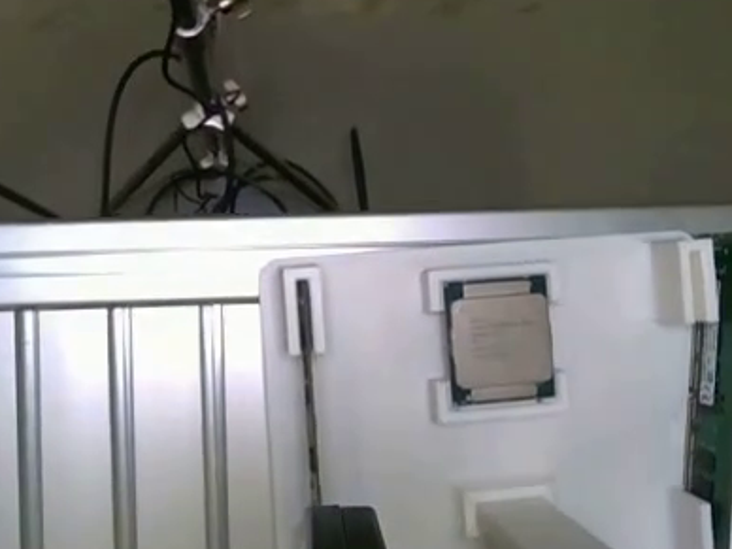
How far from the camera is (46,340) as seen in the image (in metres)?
0.30

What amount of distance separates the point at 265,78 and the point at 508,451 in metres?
0.96

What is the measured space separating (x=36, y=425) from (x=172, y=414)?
0.188 ft

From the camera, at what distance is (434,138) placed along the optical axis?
47.93 inches

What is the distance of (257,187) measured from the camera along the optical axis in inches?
45.28

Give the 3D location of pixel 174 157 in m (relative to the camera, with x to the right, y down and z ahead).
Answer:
(-0.290, -0.177, 1.099)

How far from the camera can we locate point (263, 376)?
317 mm

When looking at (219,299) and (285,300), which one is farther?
(219,299)

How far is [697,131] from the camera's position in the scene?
1.30 metres

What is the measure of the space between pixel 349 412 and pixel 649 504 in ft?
0.46

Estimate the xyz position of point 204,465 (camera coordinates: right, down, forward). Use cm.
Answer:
(-6.9, 8.2, 31.5)

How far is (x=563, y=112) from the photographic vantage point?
125.8 centimetres

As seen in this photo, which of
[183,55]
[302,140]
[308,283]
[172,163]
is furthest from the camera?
[302,140]

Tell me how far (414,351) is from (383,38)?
983mm

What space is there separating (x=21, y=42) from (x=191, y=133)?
52.6cm

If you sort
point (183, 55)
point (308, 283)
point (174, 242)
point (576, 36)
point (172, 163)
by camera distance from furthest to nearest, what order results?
point (576, 36), point (172, 163), point (183, 55), point (174, 242), point (308, 283)

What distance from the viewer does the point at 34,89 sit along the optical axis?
3.635 ft

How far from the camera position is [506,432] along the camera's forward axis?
32.9cm

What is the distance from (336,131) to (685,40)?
2.039 feet

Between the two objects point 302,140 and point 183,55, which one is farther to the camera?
point 302,140

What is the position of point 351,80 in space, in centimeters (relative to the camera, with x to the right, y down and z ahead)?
(-2.4, -31.5, 119.9)

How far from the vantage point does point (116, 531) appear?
0.31 metres

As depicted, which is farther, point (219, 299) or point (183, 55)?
point (183, 55)
